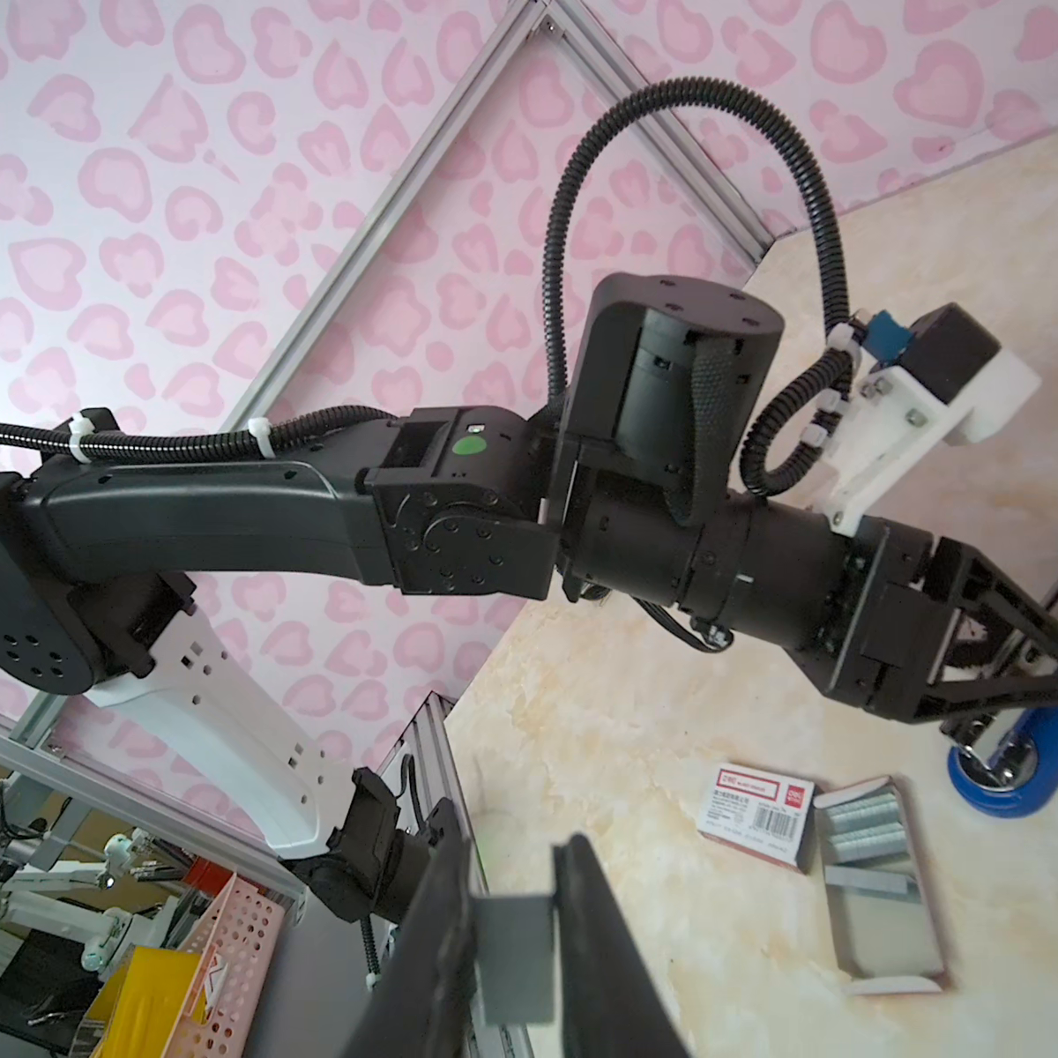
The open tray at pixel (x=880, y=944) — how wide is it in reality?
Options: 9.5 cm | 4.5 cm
4.5 cm
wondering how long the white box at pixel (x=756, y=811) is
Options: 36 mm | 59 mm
59 mm
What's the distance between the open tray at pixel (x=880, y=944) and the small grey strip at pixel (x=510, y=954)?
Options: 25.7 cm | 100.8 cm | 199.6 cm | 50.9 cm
25.7 cm
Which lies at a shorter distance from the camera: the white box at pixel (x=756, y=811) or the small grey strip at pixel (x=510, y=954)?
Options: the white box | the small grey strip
the small grey strip
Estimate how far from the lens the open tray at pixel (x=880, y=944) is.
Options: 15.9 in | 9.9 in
9.9 in
